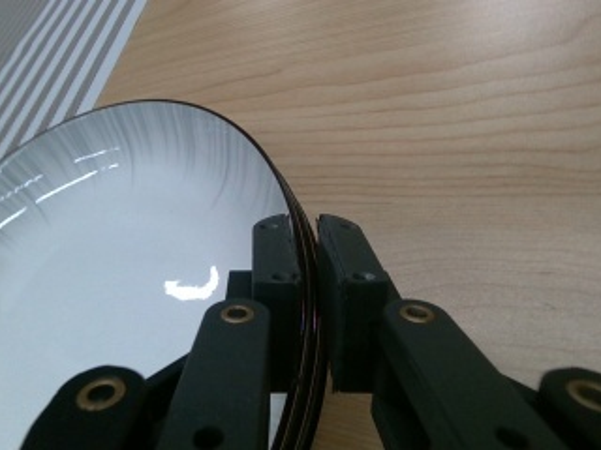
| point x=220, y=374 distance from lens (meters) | 0.054 |
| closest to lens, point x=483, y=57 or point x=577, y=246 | point x=577, y=246 |
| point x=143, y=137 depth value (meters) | 0.164 |
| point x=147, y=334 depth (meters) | 0.145 |
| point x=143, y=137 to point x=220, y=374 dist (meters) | 0.134 |
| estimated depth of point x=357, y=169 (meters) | 0.169 |
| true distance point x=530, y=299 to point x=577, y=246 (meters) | 0.022 |
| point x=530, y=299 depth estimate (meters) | 0.126 |
